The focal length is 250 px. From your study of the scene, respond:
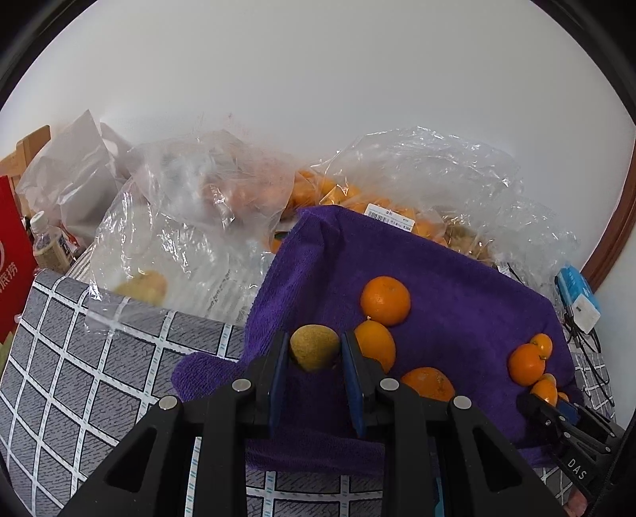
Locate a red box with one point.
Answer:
(12, 263)

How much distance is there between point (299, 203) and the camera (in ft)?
0.90

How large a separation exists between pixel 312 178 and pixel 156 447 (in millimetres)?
285

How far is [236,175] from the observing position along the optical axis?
213mm

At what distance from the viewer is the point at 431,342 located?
0.18 metres

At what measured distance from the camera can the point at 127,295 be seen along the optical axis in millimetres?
149

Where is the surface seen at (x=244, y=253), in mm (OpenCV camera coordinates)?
(-56, -18, 190)

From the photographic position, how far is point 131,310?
14.0 centimetres

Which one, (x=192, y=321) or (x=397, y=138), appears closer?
(x=192, y=321)

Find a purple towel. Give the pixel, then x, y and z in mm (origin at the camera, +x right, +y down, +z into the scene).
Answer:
[457, 298], at (152, 24, 226)

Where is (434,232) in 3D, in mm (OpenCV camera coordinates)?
(144, -51, 264)

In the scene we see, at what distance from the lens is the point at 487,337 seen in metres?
0.20

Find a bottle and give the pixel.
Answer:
(48, 247)

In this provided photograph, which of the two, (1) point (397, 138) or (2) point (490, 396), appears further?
(1) point (397, 138)

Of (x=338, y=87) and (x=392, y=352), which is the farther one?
(x=338, y=87)

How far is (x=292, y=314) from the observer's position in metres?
0.14

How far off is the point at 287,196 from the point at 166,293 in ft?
0.46

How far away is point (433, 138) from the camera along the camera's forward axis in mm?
231

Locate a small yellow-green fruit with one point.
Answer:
[314, 350]

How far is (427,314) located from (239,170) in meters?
0.23

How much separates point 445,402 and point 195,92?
0.45 meters
